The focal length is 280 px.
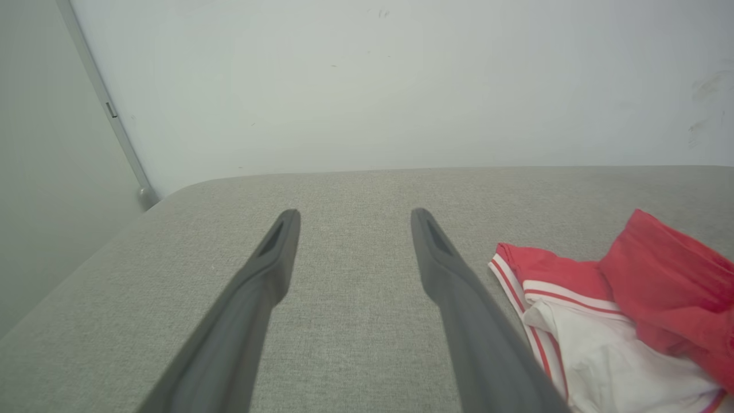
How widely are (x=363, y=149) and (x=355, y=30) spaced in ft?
0.850

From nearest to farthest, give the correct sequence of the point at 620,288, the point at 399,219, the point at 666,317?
the point at 666,317 < the point at 620,288 < the point at 399,219

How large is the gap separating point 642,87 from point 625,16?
16.2 cm

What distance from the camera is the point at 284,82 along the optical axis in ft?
2.060

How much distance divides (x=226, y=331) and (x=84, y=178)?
0.813 m

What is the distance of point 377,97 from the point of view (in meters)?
0.632

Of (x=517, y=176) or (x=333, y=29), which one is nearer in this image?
(x=517, y=176)

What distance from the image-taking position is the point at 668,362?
167mm

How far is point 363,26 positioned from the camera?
564mm

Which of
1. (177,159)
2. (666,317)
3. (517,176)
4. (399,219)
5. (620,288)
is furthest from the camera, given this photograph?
(177,159)

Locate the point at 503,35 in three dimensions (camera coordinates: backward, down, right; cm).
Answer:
(-55.7, -32.8, 27.6)

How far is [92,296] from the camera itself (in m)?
0.273

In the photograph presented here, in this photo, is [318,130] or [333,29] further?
[318,130]

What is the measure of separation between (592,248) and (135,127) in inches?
37.87

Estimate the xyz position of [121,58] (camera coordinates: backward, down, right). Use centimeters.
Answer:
(-61.6, -32.0, -56.5)

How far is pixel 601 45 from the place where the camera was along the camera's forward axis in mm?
553

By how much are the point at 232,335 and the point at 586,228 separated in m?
0.374

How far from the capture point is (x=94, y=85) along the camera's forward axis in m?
0.620

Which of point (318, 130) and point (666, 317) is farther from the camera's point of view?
point (318, 130)

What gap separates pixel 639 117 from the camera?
620 mm

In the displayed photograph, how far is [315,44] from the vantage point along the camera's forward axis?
0.585m

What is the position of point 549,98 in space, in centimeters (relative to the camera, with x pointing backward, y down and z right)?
(-61.1, -21.9, 40.6)

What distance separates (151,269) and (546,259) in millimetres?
398
